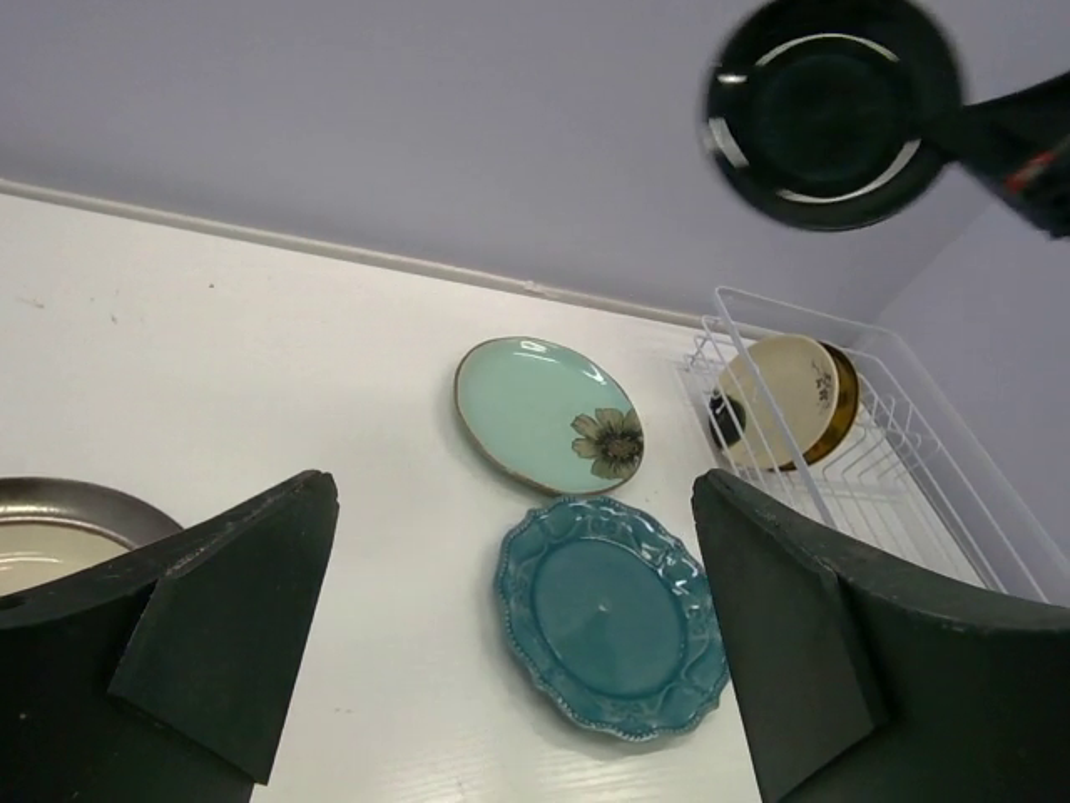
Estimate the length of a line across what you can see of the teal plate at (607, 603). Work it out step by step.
Actual size: about 19.5 cm
Edge pixels: (581, 498), (637, 739)
Size in the image = sqrt((637 - 581)^2 + (739 - 498)^2) = 247 px
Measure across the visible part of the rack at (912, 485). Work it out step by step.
Actual size: about 44.4 cm
Edge pixels: (691, 353), (1021, 500)
Size in the image = sqrt((1021 - 691)^2 + (500 - 353)^2) = 361 px
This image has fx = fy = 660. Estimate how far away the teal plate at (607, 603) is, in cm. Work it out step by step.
Distance from the camera = focal length * actual size / size in the image = 660 * 19.5 / 247 = 52.1 cm
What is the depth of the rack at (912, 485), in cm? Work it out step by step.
Distance from the camera = focal length * actual size / size in the image = 660 * 44.4 / 361 = 81.2 cm
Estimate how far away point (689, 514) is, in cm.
63.9
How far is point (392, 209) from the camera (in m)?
0.698
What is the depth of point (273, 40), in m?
0.548
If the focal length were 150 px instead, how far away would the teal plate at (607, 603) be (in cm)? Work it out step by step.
Distance from the camera = focal length * actual size / size in the image = 150 * 19.5 / 247 = 11.8 cm
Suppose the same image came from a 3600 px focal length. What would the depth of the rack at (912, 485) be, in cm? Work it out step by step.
Distance from the camera = focal length * actual size / size in the image = 3600 * 44.4 / 361 = 442.8 cm
